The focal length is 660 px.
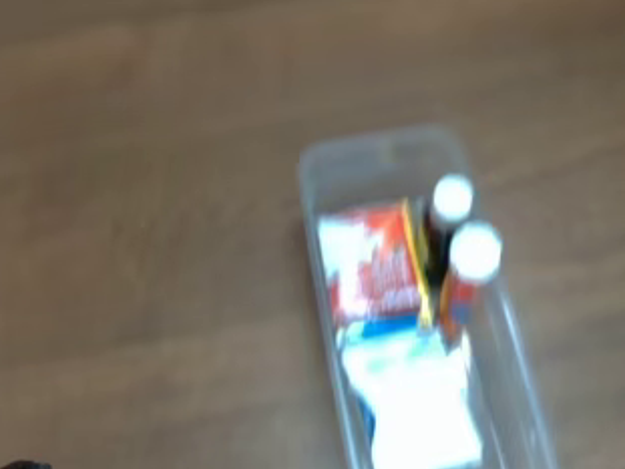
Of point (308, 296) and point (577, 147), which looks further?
point (577, 147)

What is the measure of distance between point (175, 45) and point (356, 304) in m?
0.367

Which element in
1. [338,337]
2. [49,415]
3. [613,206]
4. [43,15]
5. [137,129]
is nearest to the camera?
[338,337]

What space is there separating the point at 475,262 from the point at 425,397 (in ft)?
0.392

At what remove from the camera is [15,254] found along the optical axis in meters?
0.608

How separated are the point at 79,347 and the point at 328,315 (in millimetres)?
222

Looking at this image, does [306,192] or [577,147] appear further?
[577,147]

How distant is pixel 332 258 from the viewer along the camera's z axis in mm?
512

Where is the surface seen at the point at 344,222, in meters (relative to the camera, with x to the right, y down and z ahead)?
(0.027, -0.009, 0.525)

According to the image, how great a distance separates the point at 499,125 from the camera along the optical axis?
635 millimetres

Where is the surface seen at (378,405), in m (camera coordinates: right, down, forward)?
(0.050, 0.129, 0.483)

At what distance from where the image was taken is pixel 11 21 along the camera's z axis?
0.718 m

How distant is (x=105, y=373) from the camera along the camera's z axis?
553mm

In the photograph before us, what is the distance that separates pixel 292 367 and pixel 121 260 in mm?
185

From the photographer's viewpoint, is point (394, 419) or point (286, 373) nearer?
point (394, 419)

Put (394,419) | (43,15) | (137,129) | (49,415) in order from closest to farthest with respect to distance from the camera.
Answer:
(394,419) → (49,415) → (137,129) → (43,15)

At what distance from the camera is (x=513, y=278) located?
56.4cm

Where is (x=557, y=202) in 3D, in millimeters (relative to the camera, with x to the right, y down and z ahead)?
(229, -30, 594)

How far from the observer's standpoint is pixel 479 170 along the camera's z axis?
615mm

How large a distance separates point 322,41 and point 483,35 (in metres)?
0.169

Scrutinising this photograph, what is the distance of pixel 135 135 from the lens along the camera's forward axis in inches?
25.81

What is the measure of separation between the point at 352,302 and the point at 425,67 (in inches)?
11.59

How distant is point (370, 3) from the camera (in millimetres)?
713
